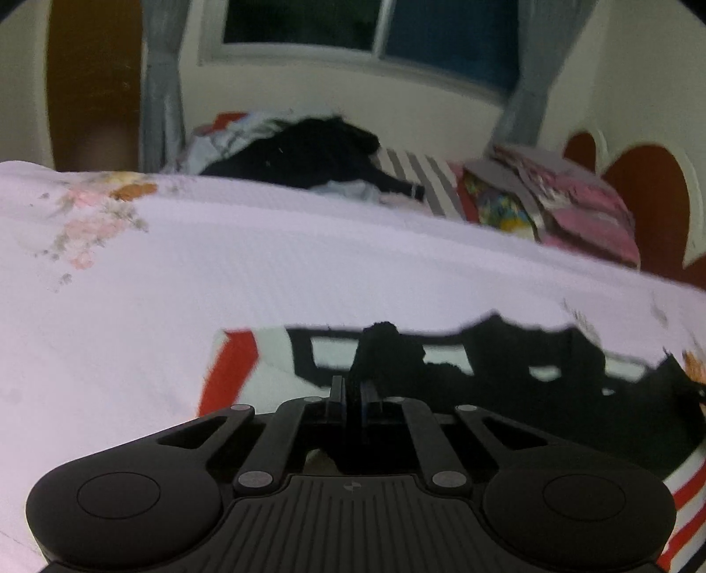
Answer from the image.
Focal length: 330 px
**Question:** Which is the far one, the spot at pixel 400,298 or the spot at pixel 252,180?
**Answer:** The spot at pixel 252,180.

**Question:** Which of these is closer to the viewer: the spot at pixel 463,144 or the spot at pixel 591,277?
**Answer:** The spot at pixel 591,277.

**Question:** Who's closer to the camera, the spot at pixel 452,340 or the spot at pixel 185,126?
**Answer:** The spot at pixel 452,340.

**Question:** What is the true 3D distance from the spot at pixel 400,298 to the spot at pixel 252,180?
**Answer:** About 71.9 centimetres.

